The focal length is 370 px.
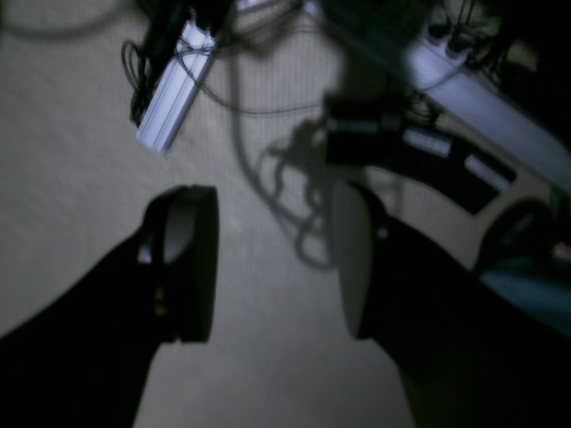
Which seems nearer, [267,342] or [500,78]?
[500,78]

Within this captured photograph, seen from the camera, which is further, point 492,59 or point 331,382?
point 331,382

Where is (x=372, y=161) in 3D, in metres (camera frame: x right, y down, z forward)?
(0.165, -0.099, 0.710)

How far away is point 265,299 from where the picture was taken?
2.726 feet

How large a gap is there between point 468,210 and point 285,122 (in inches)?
15.57

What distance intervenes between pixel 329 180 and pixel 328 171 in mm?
19

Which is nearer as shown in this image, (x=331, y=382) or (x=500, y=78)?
(x=500, y=78)

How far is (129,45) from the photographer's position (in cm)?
65.1

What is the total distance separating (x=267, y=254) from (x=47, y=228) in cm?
48.6

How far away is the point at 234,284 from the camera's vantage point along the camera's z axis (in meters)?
0.821

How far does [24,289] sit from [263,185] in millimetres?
623

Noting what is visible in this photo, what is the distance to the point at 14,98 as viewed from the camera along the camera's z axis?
695mm

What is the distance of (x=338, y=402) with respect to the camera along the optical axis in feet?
3.015

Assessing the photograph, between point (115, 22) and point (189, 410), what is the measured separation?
907 millimetres

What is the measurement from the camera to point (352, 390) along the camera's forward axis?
904 mm

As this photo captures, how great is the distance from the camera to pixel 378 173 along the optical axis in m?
0.723

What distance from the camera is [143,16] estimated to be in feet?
2.072

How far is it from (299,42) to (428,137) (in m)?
0.290

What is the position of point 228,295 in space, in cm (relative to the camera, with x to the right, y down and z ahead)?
(-13.1, 18.5, 83.0)

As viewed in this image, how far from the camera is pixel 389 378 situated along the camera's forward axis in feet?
2.916

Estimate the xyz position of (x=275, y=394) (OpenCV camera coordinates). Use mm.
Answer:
(-25, 453, 914)
